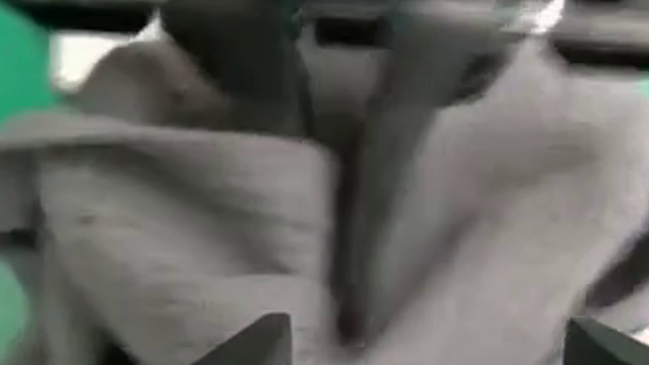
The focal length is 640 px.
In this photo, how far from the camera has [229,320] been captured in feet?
0.524

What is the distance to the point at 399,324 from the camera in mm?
165

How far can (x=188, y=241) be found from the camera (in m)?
0.168

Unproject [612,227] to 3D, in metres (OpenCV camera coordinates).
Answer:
(0.079, 0.012, 0.169)

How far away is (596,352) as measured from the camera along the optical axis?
0.088 meters

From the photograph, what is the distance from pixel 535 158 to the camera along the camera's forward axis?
0.579ft

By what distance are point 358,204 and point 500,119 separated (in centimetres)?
4.7

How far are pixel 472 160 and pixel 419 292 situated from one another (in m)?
0.040

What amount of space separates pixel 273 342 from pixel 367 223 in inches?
3.21

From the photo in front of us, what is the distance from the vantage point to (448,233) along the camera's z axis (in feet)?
0.570

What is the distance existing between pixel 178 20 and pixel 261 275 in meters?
0.066

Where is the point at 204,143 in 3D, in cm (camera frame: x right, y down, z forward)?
(-2.9, -1.0, 16.2)

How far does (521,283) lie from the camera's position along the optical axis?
16.6cm

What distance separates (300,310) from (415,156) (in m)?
0.050

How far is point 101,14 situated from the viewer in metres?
0.178

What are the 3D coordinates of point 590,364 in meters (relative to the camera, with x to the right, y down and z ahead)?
(0.040, 0.027, 0.090)

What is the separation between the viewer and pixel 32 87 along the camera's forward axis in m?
0.428

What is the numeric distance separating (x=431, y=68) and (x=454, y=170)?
0.107 feet
